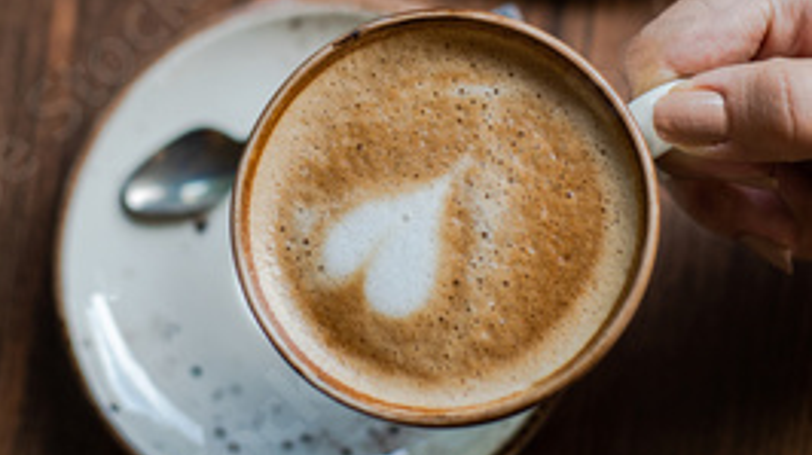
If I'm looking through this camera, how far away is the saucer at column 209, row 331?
23.1in
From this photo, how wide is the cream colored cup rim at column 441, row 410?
3.7in
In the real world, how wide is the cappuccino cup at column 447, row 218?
3.8in
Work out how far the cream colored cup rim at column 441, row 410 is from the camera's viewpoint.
20.0in
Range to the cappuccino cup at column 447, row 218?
20.6in
